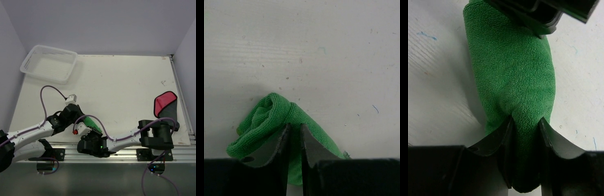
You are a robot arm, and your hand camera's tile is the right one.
With respect to the fingers, the thick green roll @ [512, 73] is located on the left.
The gripper's remaining advance to be level with the thick green roll @ [512, 73] is two centimetres.
